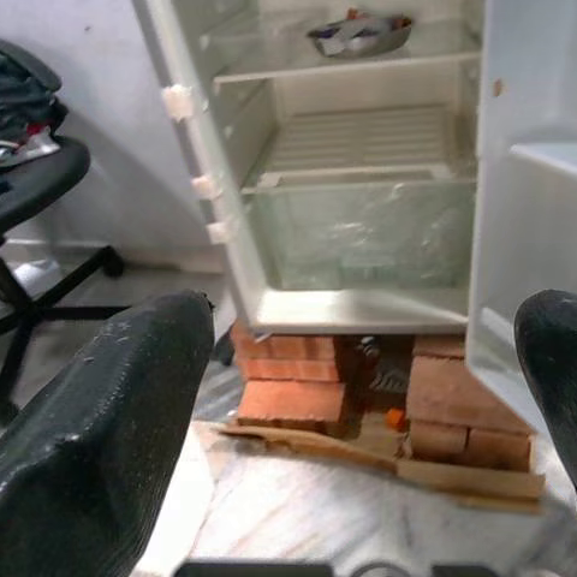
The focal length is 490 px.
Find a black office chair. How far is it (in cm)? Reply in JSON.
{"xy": [9, 203], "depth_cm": 94.1}
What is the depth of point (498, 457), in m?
0.823
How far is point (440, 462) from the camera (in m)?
0.859
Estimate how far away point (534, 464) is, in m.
0.833
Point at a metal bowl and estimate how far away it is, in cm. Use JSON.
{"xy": [358, 34], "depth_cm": 66.6}
